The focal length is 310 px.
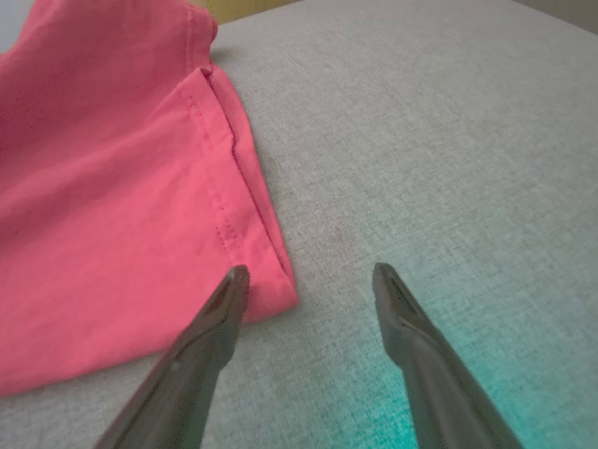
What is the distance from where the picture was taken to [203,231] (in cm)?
12.4

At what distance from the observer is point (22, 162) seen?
0.153 metres

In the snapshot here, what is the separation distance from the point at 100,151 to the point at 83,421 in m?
0.120

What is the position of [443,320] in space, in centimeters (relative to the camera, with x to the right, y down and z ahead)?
(5.0, 3.3, 10.2)

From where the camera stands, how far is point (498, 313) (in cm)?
10.2

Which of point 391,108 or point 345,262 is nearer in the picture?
point 345,262

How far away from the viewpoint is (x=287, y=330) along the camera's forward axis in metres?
0.105

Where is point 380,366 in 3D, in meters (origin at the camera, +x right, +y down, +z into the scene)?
(0.027, 0.046, 0.096)

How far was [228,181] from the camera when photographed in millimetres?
135

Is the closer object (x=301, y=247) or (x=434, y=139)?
(x=301, y=247)

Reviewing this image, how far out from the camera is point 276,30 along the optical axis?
0.255m

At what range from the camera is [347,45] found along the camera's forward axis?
0.727 ft

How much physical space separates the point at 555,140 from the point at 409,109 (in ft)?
0.237

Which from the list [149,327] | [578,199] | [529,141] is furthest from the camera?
[529,141]

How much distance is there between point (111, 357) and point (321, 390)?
7.1 cm

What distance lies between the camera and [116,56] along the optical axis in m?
0.179

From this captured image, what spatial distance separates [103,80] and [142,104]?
0.023 metres

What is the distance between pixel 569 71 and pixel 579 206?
0.377 ft

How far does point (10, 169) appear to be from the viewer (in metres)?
0.150

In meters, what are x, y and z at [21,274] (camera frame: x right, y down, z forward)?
(-0.113, 0.020, 0.122)

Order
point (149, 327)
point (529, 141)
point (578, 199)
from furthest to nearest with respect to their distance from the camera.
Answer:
point (529, 141)
point (578, 199)
point (149, 327)

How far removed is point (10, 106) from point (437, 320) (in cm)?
21.4

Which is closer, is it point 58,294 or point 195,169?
point 58,294
